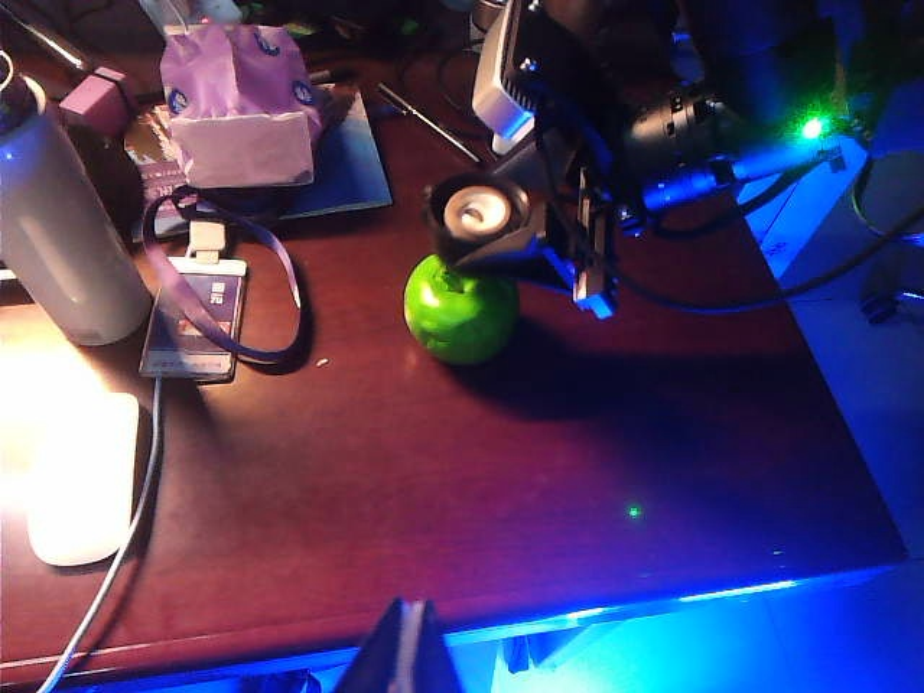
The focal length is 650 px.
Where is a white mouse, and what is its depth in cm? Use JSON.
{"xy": [81, 475], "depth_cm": 40.7}
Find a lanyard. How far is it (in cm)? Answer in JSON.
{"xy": [195, 312], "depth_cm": 48.2}
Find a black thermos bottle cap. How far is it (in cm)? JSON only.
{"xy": [475, 214], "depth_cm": 40.2}
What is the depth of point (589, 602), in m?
0.407
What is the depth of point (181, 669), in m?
0.372
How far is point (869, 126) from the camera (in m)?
0.278
